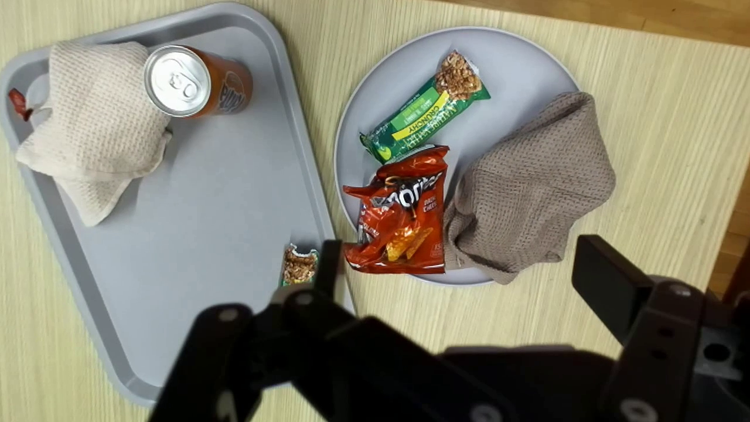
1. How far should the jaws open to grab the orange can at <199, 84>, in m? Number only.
0.051
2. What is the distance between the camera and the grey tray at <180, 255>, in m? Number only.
0.479
